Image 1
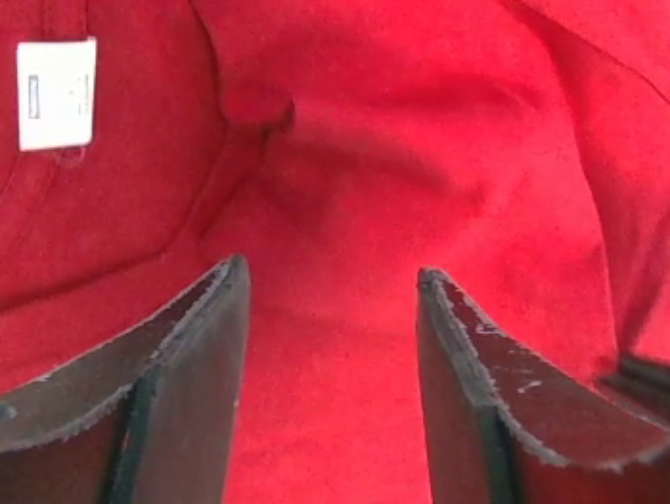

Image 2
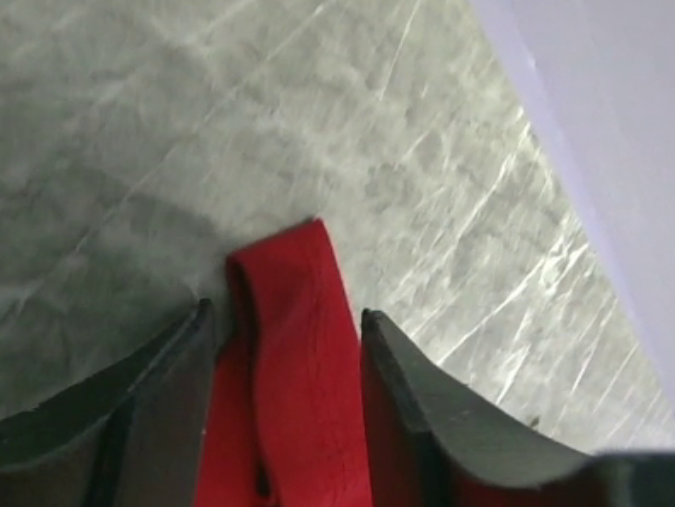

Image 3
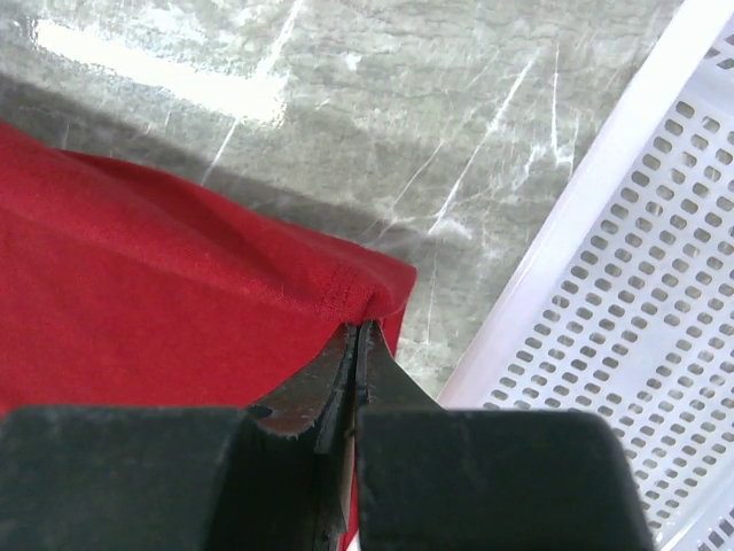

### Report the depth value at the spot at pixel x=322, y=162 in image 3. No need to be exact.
~24 cm

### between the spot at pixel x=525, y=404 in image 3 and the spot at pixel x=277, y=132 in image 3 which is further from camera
the spot at pixel x=525, y=404 in image 3

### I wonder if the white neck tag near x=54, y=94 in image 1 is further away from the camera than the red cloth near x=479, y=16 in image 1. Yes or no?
no

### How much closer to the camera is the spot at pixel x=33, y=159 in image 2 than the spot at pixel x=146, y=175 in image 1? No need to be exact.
10 cm

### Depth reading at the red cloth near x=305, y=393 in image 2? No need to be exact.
~17 cm

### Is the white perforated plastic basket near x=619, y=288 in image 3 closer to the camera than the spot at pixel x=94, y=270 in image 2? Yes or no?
no

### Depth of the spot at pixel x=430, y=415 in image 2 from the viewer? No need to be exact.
~9 cm

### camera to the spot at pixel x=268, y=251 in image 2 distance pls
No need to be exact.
~16 cm

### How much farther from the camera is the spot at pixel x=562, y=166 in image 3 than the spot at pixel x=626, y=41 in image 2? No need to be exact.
6 cm

